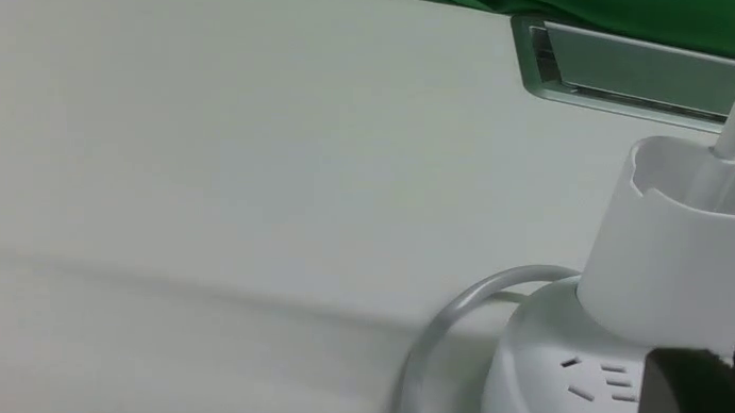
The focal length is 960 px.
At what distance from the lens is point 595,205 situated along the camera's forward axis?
17.68 inches

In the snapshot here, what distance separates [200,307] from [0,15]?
0.245m

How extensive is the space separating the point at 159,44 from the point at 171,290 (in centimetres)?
19.8

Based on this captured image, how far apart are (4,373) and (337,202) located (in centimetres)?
15.9

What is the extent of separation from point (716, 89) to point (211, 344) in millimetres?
385

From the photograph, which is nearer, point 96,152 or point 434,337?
point 434,337

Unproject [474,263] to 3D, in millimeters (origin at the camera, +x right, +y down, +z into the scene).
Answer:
(44, 23, 396)

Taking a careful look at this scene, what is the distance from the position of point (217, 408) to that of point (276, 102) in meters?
0.206

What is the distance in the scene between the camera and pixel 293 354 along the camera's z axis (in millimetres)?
332

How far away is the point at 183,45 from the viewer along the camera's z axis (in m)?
0.509

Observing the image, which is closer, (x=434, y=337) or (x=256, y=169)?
(x=434, y=337)

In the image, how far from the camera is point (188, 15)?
1.768 feet

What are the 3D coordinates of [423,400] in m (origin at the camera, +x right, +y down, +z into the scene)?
(0.019, 0.065, 0.324)

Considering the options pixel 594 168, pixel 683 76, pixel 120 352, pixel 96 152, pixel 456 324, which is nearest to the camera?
pixel 120 352

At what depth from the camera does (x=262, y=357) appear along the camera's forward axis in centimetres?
32.9

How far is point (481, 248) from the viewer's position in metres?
0.405

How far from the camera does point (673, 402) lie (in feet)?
0.342

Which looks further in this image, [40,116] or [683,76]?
[683,76]

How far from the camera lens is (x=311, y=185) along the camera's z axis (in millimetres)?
420

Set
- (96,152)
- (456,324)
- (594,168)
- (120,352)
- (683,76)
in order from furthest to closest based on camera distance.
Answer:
(683,76) → (594,168) → (96,152) → (456,324) → (120,352)

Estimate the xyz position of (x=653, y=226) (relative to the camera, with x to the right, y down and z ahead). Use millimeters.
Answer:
(89, 6, 299)

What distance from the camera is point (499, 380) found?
306 mm

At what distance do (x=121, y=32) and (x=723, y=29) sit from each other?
14.86 inches
